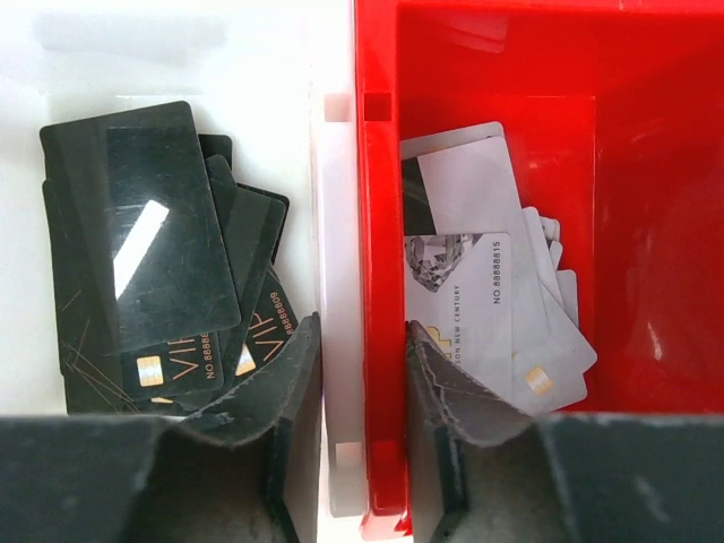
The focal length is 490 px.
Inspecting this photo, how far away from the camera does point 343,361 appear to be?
4.95 inches

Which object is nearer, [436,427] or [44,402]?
[436,427]

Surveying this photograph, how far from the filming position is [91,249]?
0.599 feet

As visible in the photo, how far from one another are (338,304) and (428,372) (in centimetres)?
3.5

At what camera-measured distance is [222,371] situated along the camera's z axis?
0.189m

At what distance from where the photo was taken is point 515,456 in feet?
0.134

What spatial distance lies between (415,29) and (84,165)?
12.9 centimetres

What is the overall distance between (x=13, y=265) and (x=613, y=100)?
0.785ft

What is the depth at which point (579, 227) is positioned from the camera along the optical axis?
0.210 m

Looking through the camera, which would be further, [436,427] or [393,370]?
[393,370]

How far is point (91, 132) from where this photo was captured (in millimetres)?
183

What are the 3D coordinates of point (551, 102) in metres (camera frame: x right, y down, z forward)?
(0.081, -0.072, 0.205)

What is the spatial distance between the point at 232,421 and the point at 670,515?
0.059 meters

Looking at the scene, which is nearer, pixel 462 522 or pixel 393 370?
pixel 462 522

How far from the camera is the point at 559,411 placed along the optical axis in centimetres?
20.9

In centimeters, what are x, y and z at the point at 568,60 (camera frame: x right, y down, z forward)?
(7.4, -7.5, 17.2)

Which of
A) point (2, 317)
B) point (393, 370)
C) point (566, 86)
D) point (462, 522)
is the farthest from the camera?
point (566, 86)

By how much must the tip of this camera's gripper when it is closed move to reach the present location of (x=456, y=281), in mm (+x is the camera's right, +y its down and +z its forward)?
(36, -13, 43)

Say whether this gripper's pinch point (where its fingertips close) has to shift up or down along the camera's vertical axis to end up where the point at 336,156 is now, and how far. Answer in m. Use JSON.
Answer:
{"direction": "up", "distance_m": 0.047}

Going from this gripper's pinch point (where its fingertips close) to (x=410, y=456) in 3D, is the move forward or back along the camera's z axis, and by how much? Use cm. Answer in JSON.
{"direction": "back", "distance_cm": 3.6}

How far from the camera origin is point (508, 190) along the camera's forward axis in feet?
0.643

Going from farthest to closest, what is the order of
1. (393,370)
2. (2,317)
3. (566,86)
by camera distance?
(566,86), (2,317), (393,370)

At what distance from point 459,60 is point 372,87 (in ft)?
0.198

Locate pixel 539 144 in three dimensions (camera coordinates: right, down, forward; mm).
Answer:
(76, -54, 206)

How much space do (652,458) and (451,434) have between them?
0.034 meters

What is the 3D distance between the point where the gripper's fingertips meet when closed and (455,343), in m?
0.057

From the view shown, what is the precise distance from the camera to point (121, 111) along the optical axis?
18.9 centimetres
